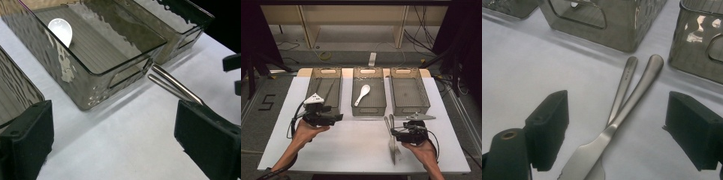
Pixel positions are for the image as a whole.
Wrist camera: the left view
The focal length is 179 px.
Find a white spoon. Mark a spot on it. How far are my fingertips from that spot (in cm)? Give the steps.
Where the fingertips would meet: pixel (115, 110), depth ≈ 11.4 cm
White spoon: pixel (61, 31), depth ≈ 31.2 cm
Forward = object depth − fingertip depth = 31.2 − 11.4 = 19.8 cm
Right of the fingertips ≈ -7.9 cm
Down from the fingertips ≈ -12.5 cm
Distance = √(forward² + right² + down²) = √(19.8² + (-7.9)² + (-12.5)²) = 24.7 cm
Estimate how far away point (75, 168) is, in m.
0.20
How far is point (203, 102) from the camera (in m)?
0.31
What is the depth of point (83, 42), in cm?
33.8
